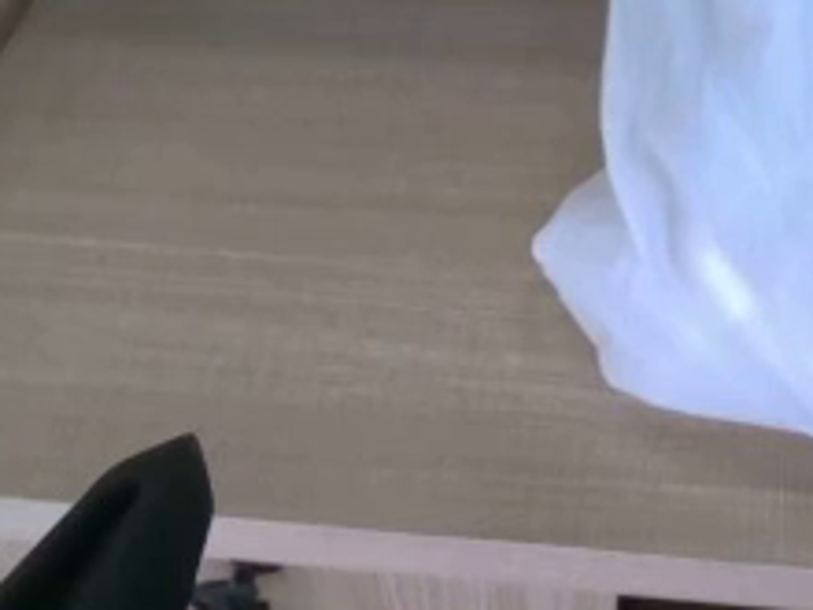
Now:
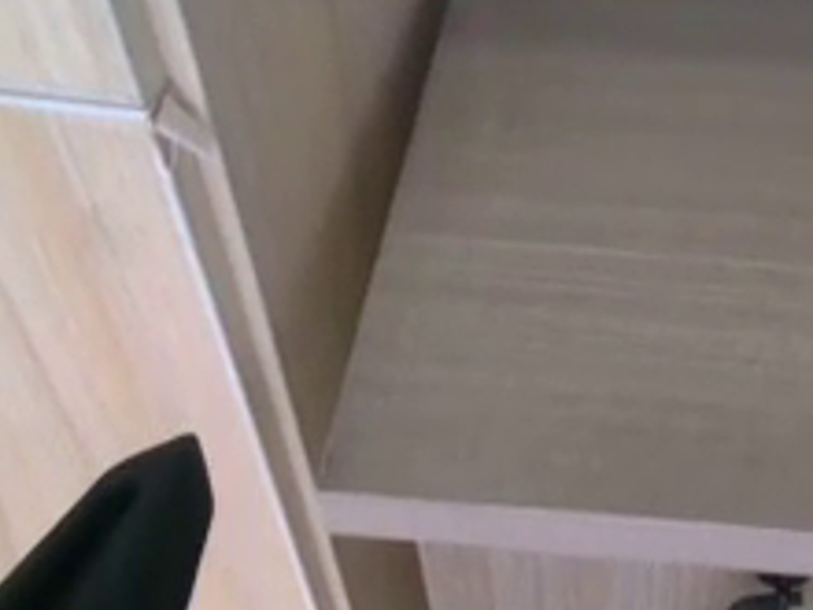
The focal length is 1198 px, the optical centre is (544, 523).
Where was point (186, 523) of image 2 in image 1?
on the gripper
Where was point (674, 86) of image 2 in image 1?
[230, 82]
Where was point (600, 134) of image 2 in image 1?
[142, 130]
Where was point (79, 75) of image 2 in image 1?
out of view
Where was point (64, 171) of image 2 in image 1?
out of view
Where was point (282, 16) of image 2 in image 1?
out of view
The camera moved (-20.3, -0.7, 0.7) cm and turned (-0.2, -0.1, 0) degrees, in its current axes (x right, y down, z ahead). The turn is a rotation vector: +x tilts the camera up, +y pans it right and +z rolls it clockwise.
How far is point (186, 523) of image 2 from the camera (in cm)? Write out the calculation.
Match in image 1: it moves with the camera, so can't triangulate
Depth by eye ≈ 12.4 cm
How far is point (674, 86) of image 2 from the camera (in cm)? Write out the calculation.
Match in image 1: (230, 82)
Lens distortion: small
With the camera's turn undone = (230, 82) rotated by (0.2, 0.1, 0) degrees = (232, 77)
Parallax in x = 232 − 674 = -442 px
Pixels from centre = 232 − 544 = -312 px
Depth = (focal length × move right − pixels from centre × move ahead) ÷ parallax = (1198 × (-20.3) − (-312) × 0.7) ÷ (-442) = (-24319.4 − (-218.4)) ÷ (-442) = -24101 ÷ (-442) = 54.5 cm
